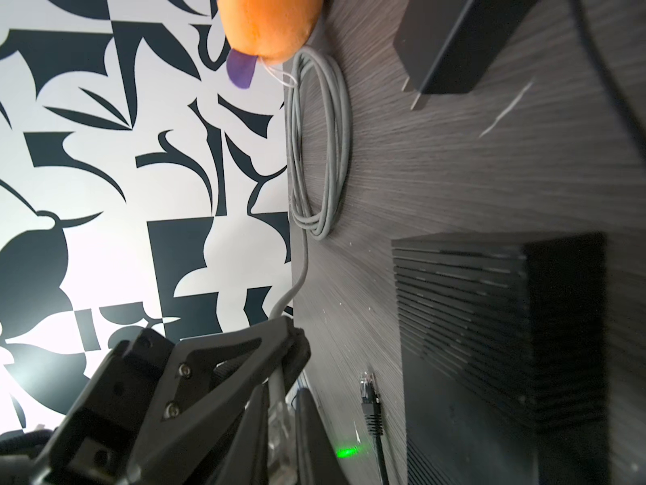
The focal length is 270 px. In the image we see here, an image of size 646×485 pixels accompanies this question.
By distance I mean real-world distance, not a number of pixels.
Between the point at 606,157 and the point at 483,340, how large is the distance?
5.9 centimetres

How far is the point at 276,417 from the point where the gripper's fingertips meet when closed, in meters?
0.008

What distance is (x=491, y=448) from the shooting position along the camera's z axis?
9.8 cm

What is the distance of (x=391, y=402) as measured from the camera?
214 mm

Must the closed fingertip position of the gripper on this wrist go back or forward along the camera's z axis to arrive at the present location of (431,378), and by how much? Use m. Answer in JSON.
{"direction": "forward", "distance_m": 0.031}

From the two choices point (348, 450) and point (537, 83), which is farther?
point (348, 450)

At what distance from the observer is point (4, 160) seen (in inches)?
16.27

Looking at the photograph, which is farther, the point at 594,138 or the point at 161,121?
the point at 161,121

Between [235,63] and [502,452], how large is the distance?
1.003ft

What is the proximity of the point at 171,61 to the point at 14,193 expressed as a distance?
369mm

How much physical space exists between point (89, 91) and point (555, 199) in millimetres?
644

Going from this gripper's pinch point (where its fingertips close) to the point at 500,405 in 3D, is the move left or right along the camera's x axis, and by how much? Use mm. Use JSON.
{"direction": "right", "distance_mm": 69}

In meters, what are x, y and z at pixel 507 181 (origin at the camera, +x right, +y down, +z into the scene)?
(0.069, -0.022, 0.115)

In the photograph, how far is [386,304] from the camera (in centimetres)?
21.0

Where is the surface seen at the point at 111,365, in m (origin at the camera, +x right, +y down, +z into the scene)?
(-0.106, 0.058, 0.122)

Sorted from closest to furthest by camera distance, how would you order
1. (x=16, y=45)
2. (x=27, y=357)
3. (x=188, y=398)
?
1. (x=188, y=398)
2. (x=16, y=45)
3. (x=27, y=357)

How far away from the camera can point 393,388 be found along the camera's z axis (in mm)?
209

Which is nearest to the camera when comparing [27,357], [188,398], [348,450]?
[188,398]

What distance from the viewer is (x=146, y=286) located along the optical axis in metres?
0.546

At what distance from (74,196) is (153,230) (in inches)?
5.91

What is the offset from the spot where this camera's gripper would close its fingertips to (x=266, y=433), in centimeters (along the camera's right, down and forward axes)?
(-0.1, -0.4, -2.3)

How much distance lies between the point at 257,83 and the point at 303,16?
13.26 inches

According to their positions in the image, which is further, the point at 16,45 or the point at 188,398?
the point at 16,45

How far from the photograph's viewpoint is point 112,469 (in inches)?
4.10

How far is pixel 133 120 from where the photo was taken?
0.470 meters

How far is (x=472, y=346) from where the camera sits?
0.101 meters

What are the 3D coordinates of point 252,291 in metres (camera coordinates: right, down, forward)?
(-0.172, 0.109, 0.629)
